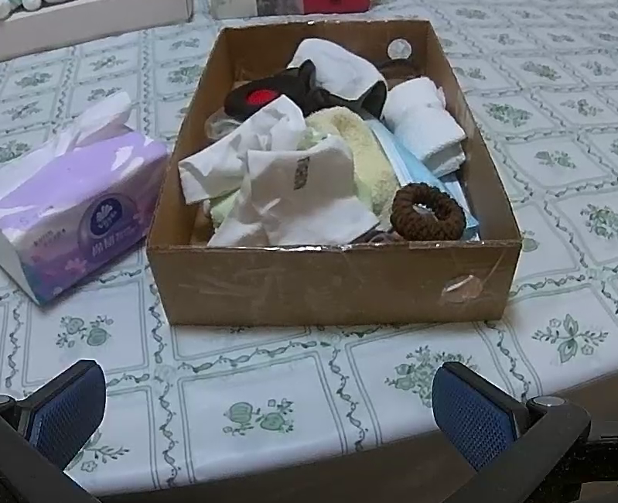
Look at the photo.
**How much distance separates the camera from the spot at pixel [608, 321]? I need it in centimetres.**
34.7

**I want to know how far the spot at pixel [3, 114] is from the camera. I need it in centimetres.**
57.3

**I need the actual distance from the spot at pixel [221, 241] to the spot at pixel [610, 251], not the on-screen one. I need it in centimetres.**
28.4

**How much more distant than the spot at pixel [253, 220] is the spot at pixel [590, 55]? I need it in centimetres.**
29.4

**From the camera, how far is the spot at pixel [221, 241]? I need it in centimetres.**
36.6

